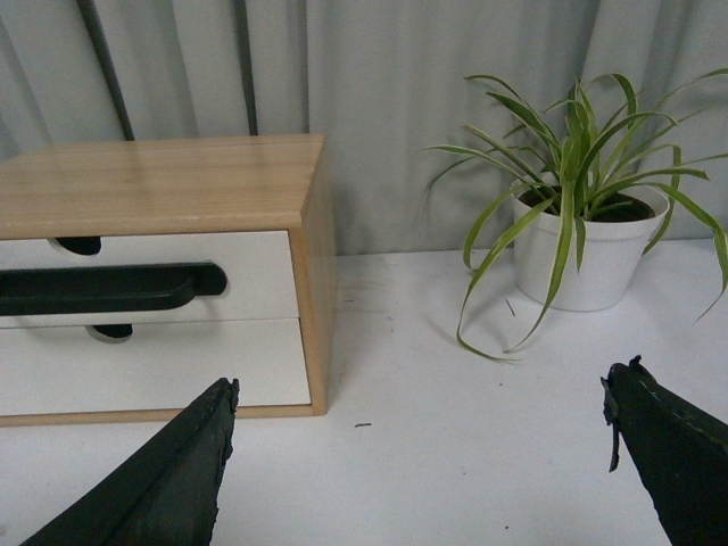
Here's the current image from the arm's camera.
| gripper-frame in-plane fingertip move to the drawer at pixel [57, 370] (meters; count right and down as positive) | -0.286, +0.205 |
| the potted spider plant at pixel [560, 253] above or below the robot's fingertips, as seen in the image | above |
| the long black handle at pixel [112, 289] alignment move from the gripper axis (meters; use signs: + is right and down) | -0.197, +0.106 |
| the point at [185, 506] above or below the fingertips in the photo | below |
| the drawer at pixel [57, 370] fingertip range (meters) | 0.422 |
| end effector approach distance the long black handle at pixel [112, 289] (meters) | 0.210 |
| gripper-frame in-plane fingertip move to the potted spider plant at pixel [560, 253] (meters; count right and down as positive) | +0.196, +0.145 |
